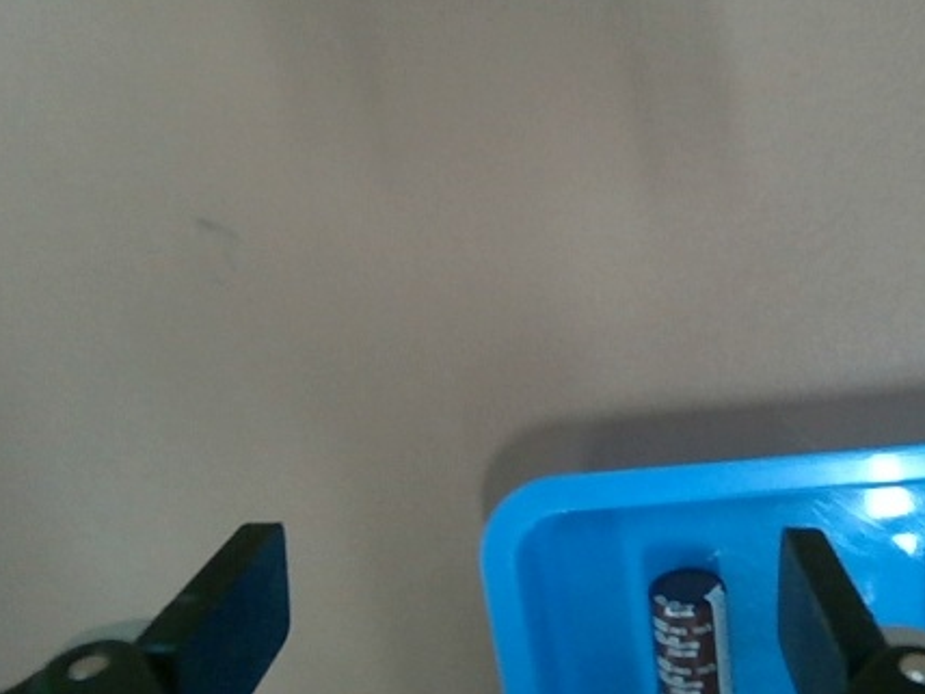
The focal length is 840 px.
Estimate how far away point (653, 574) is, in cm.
33.7
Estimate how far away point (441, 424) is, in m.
0.343
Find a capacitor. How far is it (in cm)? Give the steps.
Position in the image: (688, 643)
Edge pixels: (653, 645), (726, 641)
Size in the image = sqrt((726 - 653)**2 + (645 - 641)**2) = 73 px
Real size ~ 2.7 cm
Distance = focal length * real size / size in the image = 840 * 2.7 / 73 = 31.1 cm
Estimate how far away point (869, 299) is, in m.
0.308
